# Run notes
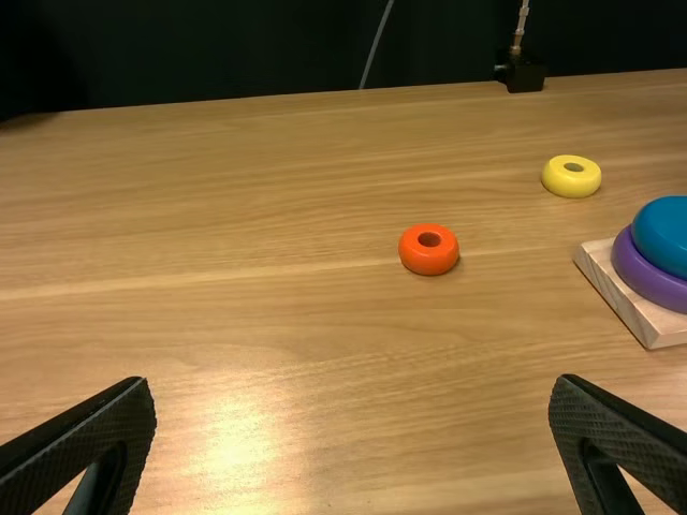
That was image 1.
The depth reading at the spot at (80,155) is 465 millimetres.
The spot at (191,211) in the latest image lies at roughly 374 millimetres from the camera.
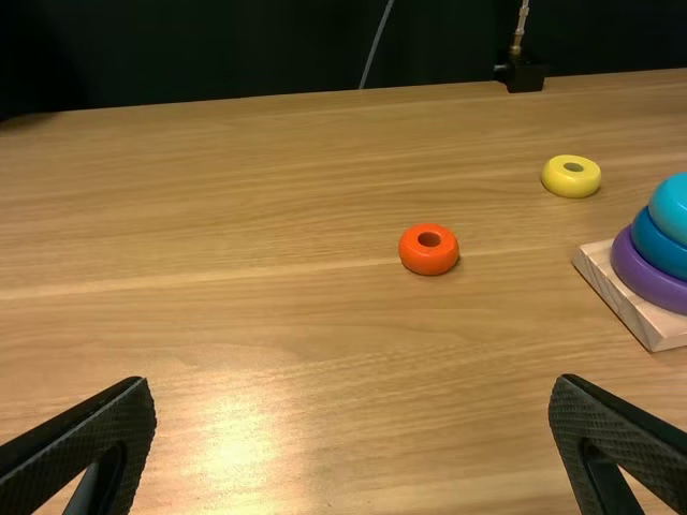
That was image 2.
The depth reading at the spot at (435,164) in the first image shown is 419 millimetres.
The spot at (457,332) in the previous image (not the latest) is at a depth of 264 millimetres.
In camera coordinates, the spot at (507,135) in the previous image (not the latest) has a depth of 461 millimetres.
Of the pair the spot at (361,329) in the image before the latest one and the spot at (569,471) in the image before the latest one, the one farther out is the spot at (361,329) in the image before the latest one.
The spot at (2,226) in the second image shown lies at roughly 369 millimetres from the camera.
